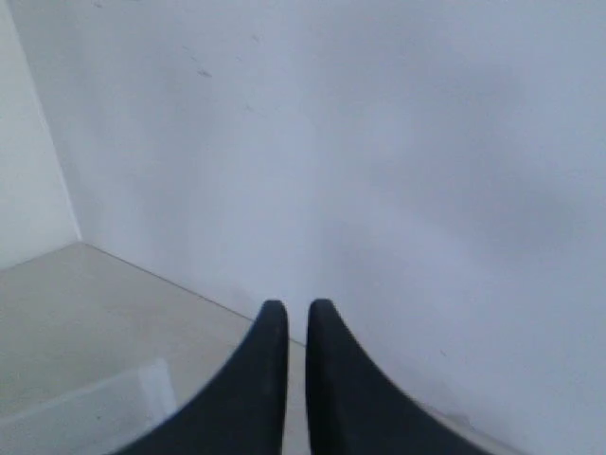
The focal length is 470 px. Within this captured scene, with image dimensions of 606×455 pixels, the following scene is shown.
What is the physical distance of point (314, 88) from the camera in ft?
1.383

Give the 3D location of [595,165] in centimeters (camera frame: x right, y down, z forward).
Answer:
(18.8, -2.7, 30.1)

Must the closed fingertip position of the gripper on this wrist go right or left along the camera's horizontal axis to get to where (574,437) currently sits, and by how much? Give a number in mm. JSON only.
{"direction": "right", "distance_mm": 38}

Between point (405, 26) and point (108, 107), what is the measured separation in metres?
0.477

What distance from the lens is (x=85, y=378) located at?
539 millimetres

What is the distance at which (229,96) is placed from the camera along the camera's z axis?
49.8 centimetres

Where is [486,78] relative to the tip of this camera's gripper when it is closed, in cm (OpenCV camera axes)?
(12.8, -12.2, 20.5)

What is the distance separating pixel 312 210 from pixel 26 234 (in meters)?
0.684

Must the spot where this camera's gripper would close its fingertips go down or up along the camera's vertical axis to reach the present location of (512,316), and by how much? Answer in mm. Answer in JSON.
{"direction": "down", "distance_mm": 53}

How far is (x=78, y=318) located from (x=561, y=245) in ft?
2.033

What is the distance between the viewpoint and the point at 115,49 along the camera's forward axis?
60.4 cm

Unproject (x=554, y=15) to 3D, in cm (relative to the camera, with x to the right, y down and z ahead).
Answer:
(15.4, -11.7, 28.7)

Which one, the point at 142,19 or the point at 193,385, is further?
the point at 142,19

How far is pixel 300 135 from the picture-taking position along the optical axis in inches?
17.78

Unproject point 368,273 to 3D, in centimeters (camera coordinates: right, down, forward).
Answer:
(6.6, 6.4, 45.5)

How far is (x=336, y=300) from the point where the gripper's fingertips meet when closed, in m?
0.387

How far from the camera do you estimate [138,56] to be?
1.888 ft

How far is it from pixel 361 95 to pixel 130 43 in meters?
0.336

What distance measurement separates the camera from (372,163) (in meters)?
0.408

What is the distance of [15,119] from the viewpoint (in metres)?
0.825

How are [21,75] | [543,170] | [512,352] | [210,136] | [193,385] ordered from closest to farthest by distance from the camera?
[193,385], [543,170], [512,352], [210,136], [21,75]

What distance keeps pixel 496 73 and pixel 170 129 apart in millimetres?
400

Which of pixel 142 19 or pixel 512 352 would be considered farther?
pixel 142 19

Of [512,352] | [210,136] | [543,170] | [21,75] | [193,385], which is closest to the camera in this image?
[193,385]

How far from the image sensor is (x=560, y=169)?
1.033 ft

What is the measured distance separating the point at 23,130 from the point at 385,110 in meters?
0.727

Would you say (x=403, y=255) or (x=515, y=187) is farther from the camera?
(x=403, y=255)
